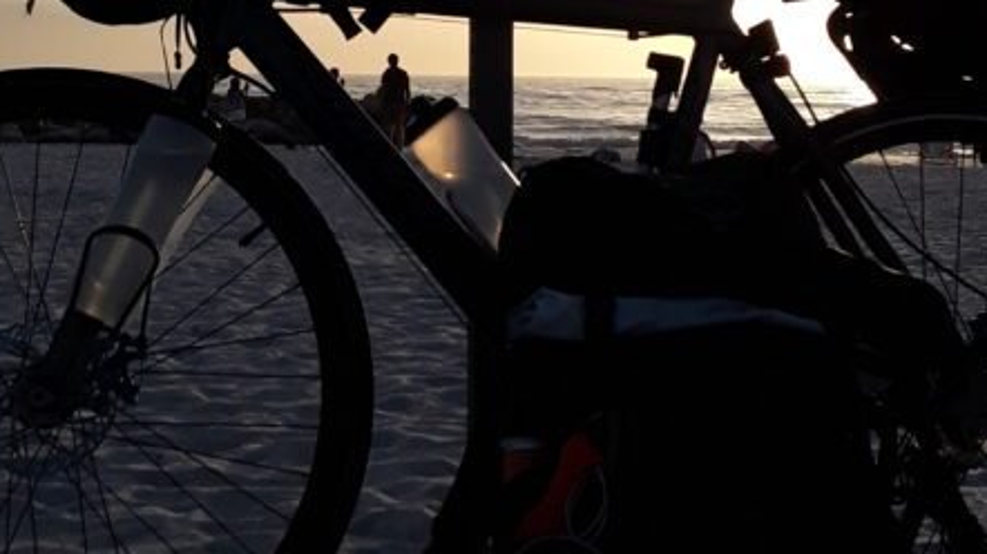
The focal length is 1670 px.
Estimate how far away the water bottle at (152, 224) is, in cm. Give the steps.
Edges: (193, 125), (86, 321)
Physical span ≈ 39.0 cm
Span in the image = √((193 − 86)² + (321 − 125)²) = 223 px
Distance = focal length × physical span ÷ span in the image = 1670 × 39.0 ÷ 223 = 292.1 cm
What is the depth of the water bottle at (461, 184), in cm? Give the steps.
Edges: (411, 130), (500, 240)
Physical span ≈ 26.0 cm
Span in the image = √((500 − 411)² + (240 − 130)²) = 141 px
Distance = focal length × physical span ÷ span in the image = 1670 × 26.0 ÷ 141 = 307.9 cm
